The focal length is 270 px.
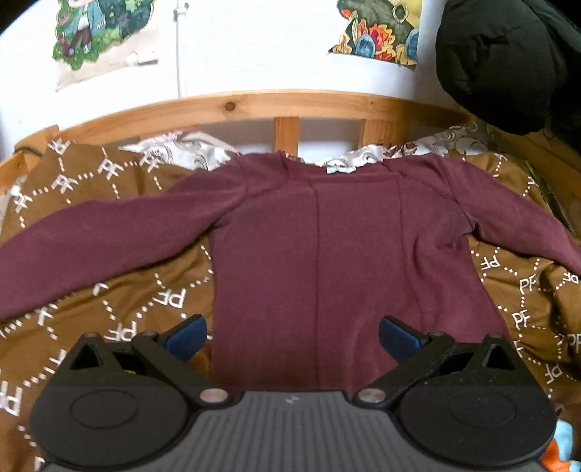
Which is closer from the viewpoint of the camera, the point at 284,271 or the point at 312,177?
the point at 284,271

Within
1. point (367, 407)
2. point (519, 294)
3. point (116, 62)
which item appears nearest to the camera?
point (367, 407)

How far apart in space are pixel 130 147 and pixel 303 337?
0.414 metres

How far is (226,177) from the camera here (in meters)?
0.399

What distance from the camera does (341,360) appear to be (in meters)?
0.235

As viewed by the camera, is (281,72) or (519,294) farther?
(281,72)

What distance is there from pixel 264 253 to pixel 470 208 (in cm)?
31.9

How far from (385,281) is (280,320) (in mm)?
133

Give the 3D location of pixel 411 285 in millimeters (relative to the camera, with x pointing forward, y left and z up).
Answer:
(300, -141, -40)

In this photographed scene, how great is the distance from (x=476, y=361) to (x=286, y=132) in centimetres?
50.6

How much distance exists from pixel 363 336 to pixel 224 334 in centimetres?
13.6

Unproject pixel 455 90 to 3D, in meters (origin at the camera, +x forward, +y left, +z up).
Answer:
(0.325, -0.265, 0.264)

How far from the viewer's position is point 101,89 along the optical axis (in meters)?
0.369

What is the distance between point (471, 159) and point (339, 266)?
32.7 centimetres

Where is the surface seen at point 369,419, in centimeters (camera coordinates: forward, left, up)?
(5.0, -1.7, -3.7)

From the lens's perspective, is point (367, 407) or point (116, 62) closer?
point (367, 407)

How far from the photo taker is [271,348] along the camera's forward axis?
0.235 meters

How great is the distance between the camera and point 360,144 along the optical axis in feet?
1.781

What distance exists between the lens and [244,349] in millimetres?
232

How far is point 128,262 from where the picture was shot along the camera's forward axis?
258 millimetres

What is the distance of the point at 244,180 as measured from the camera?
0.406 m

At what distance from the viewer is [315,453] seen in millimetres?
41

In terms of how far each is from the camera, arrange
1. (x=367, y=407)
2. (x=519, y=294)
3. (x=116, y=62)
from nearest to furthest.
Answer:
1. (x=367, y=407)
2. (x=519, y=294)
3. (x=116, y=62)
